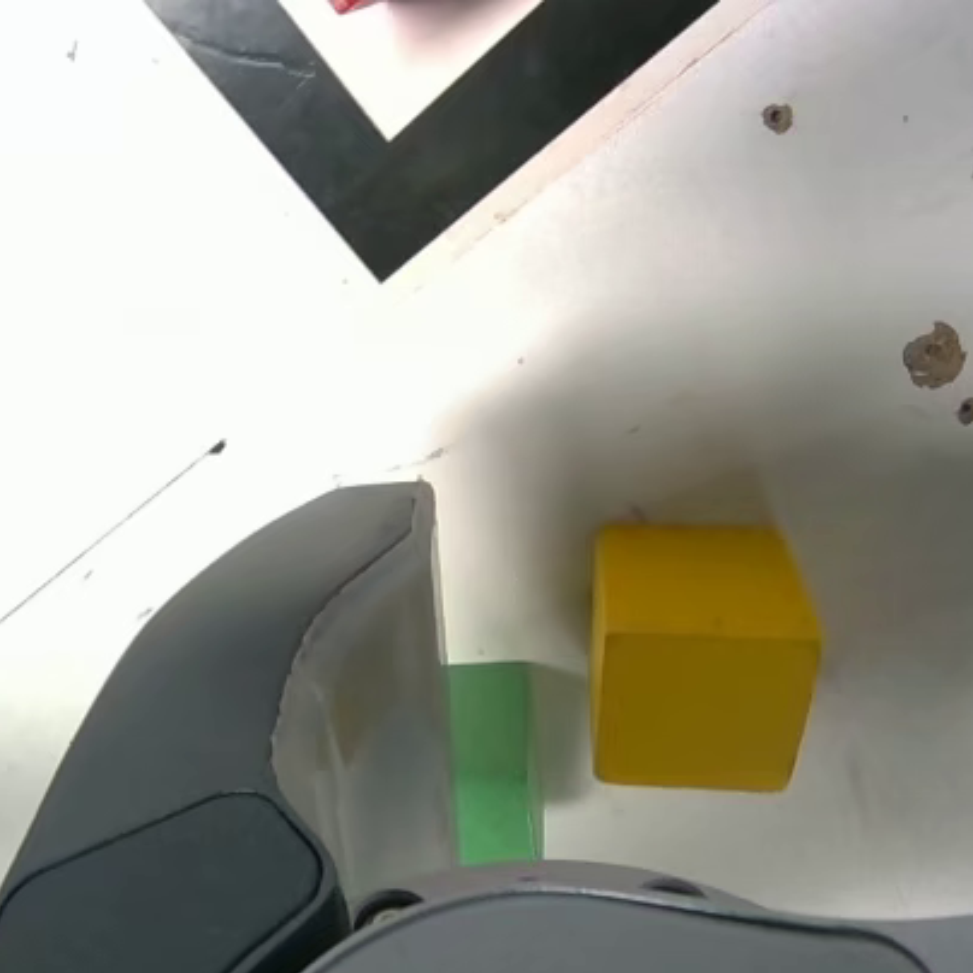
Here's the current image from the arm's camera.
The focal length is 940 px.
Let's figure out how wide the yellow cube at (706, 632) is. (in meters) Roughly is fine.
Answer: Roughly 0.04 m.
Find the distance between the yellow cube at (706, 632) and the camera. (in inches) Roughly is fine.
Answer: Roughly 7 in.
